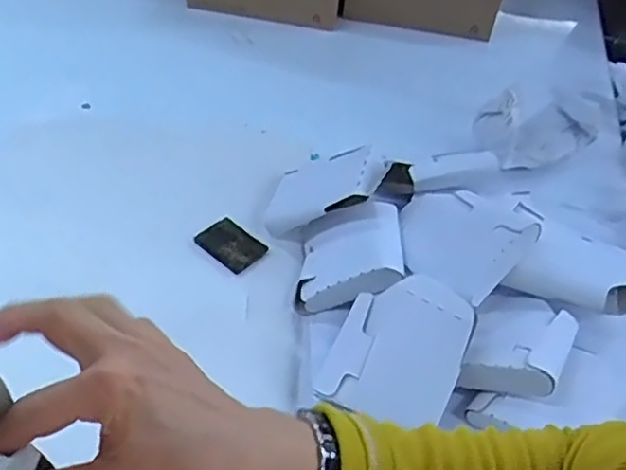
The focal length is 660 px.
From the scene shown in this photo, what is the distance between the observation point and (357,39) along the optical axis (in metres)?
1.04

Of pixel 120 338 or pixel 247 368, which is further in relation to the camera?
pixel 247 368

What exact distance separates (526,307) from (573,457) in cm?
33.6

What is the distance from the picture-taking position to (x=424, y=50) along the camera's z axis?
41.48 inches

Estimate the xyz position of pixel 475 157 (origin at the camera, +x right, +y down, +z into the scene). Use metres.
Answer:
(0.198, -0.094, 0.797)

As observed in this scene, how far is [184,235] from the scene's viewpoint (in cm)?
73.5

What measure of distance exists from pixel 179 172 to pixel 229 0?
16.99 inches

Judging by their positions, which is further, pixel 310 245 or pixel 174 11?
pixel 174 11

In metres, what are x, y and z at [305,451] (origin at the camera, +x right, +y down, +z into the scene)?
(-0.003, 0.099, 0.299)

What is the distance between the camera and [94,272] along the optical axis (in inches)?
26.58

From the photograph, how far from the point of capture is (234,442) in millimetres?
287

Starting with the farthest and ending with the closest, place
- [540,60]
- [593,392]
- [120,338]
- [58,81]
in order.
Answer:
[540,60] > [58,81] > [593,392] > [120,338]

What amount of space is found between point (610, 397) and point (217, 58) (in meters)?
0.74

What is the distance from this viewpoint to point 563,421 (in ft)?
1.94

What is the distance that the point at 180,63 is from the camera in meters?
1.03

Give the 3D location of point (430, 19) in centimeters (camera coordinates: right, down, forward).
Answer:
(19.8, -36.4, 110.6)

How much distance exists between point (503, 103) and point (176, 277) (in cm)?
45.7

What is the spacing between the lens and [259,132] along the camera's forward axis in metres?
0.87

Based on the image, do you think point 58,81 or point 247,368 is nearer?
point 247,368

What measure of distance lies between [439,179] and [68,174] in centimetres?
44.6

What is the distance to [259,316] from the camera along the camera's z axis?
674 mm

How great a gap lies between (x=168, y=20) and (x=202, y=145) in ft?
1.05

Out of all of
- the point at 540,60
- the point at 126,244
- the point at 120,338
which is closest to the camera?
the point at 120,338
